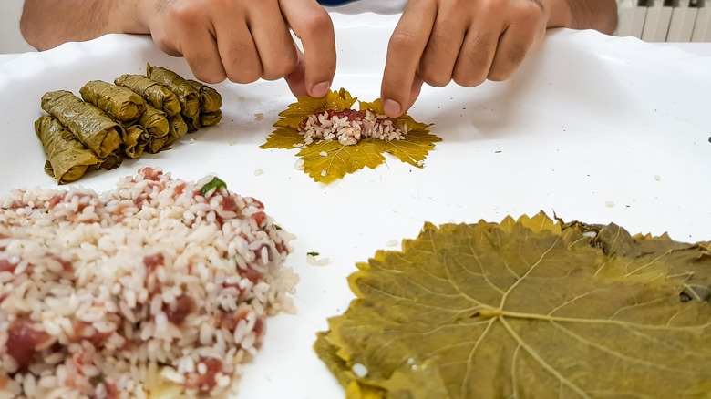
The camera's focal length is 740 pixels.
Quick question, how long is the grape leaf being filled @ (x=339, y=154)? (Unit: cm) Roughly is fine. Just the number.
13
What's the distance from my viewpoint to the pile of stuffed grape leaves @ (x=120, y=121)? (Unit: cm) Roughly is fine. Just the number.
55
Would you say the stuffed grape leaf roll @ (x=84, y=121) is wider than 1.2 centimeters? Write 1 for yes and 0 for no.
1
